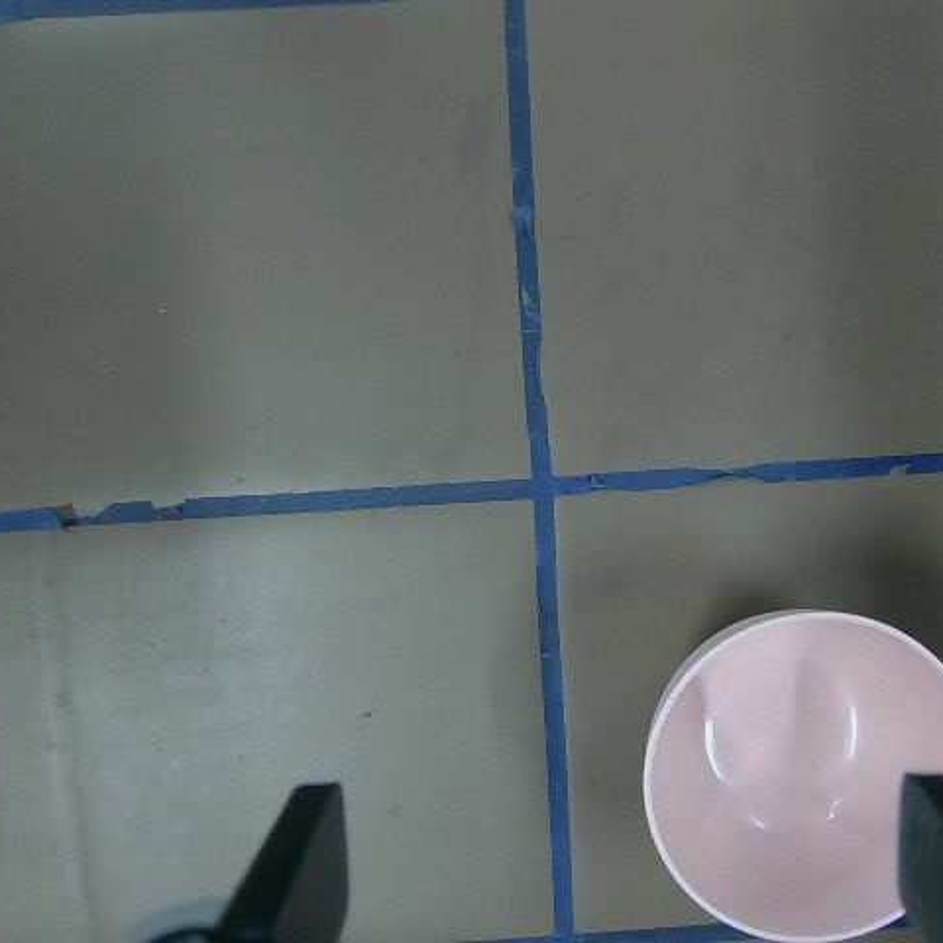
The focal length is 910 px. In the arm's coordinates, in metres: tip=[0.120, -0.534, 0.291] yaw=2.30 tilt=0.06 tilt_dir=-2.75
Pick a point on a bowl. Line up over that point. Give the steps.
Bowl: at (814, 769)
Going straight down, the gripper lands at: (563, 568)
Gap right in the image ≈ 0.125 m
Gap up in the image ≈ -0.105 m
Image right, in the arm's axes = (cos(yaw), sin(yaw)) = (cos(2.30), sin(2.30)) = (-0.666, 0.746)
Image up, in the arm's axes = (-sin(yaw), cos(yaw)) = (-0.746, -0.666)
Move = gap right × image right + gap up × image up = 0.125 × (-0.666, 0.746) + (-0.105) × (-0.746, -0.666) = (-0.005, 0.163) m
Goal = tip + move = (0.120, -0.534) + (-0.005, 0.163) = (0.115, -0.371) m
Length of the move = √((-0.005)² + 0.163²) = 0.163 m
Already lined up (within 0.02 m)? 0.163 ≥ 0.02, so no
